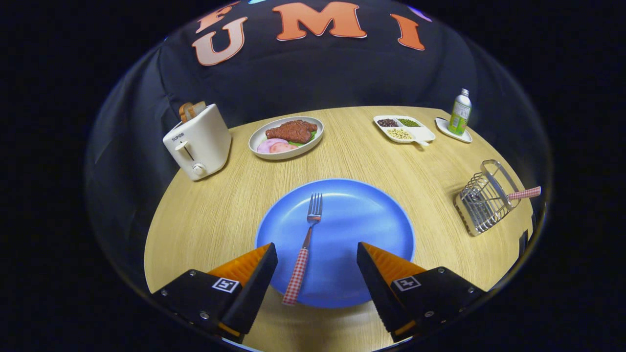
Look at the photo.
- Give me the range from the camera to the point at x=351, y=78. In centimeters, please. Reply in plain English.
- In this image, the depth of the point at x=351, y=78 is roughly 49.5 centimeters.
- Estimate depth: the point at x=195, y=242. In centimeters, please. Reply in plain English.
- Along the camera's viewing axis, the point at x=195, y=242 is 21.1 centimeters out.
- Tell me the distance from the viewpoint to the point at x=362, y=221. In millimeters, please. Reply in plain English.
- Looking through the camera, the point at x=362, y=221 is about 209 millimeters away.
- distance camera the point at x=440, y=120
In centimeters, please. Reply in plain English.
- Measured from the camera, the point at x=440, y=120 is 39.4 centimeters away.
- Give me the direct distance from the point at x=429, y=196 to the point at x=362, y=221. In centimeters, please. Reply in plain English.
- The real-world distance between the point at x=429, y=196 and the point at x=362, y=221 is approximately 13.2 centimeters.
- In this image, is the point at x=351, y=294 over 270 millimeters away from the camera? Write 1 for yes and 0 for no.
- 0
